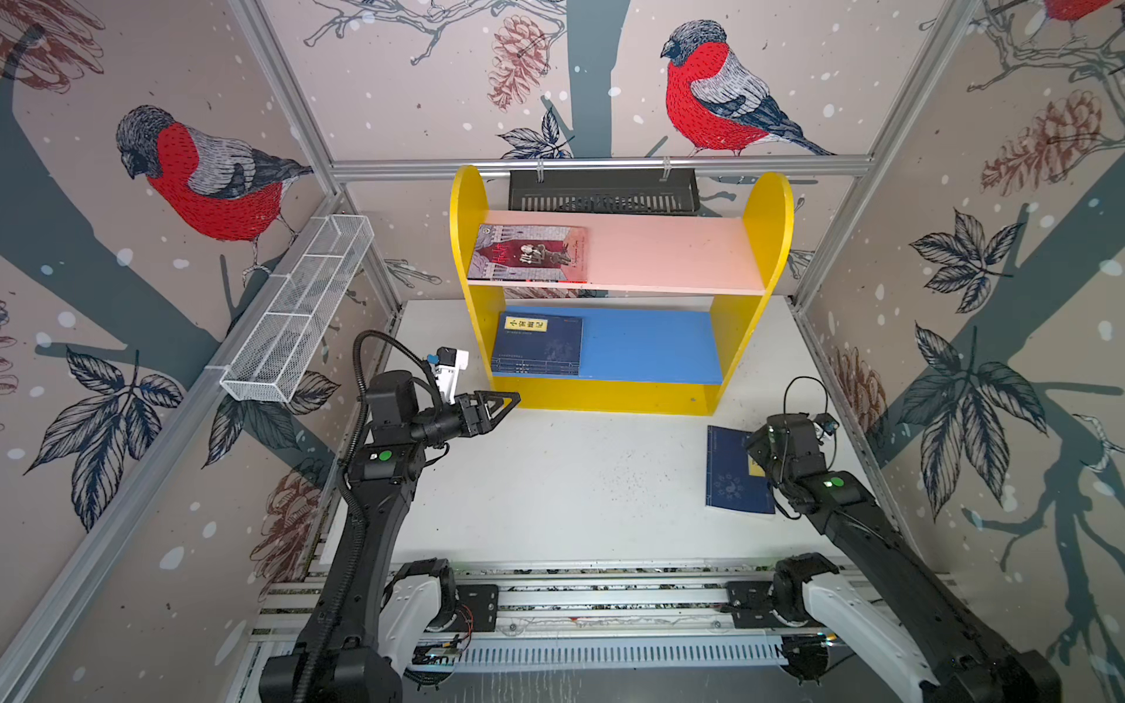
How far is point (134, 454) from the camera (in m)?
0.550
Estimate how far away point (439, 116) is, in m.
0.891
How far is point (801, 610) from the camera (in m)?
0.649
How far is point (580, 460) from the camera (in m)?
0.925
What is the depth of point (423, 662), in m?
0.723
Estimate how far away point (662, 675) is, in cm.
68.8
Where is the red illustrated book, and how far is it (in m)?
(503, 252), 0.733 m
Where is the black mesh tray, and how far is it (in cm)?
(562, 191), 97.4 cm
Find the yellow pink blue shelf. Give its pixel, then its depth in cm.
(667, 302), 121.4 cm
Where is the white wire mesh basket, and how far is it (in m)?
(278, 354), 0.722 m
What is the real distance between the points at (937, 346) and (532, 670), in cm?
90.5
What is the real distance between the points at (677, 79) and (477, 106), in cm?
40.4
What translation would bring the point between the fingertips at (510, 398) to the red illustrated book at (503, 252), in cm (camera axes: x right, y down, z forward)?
-1.3, -25.2, -0.2
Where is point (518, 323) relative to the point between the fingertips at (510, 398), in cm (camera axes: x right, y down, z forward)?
-1.4, -13.8, 20.4
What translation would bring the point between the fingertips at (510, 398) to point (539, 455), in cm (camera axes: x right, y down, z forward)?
3.3, 15.2, 19.5
